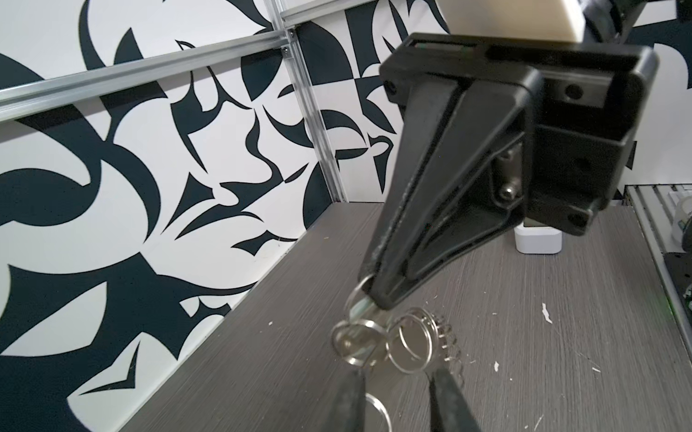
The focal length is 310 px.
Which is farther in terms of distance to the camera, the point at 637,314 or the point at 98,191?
the point at 98,191

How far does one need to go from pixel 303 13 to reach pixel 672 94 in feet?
2.483

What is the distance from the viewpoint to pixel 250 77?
727mm

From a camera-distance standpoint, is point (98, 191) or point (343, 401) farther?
point (98, 191)

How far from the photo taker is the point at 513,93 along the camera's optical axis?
93 mm

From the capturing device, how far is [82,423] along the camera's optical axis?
0.510 m

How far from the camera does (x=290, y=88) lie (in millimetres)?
824

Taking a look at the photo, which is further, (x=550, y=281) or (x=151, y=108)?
(x=151, y=108)

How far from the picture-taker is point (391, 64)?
13.6cm

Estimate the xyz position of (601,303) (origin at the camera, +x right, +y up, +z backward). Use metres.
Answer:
(0.364, -0.117, -0.392)

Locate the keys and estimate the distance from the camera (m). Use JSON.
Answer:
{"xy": [355, 337], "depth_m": 0.113}

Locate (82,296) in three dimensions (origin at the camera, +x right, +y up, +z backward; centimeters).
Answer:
(-36.7, -10.7, -51.0)

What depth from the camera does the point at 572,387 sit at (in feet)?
1.073

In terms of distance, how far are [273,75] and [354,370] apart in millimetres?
793

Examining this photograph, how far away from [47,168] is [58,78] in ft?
0.360

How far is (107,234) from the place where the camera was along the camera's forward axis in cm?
53.2

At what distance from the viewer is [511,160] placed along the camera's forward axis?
0.352 ft

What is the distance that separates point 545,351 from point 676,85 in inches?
19.75
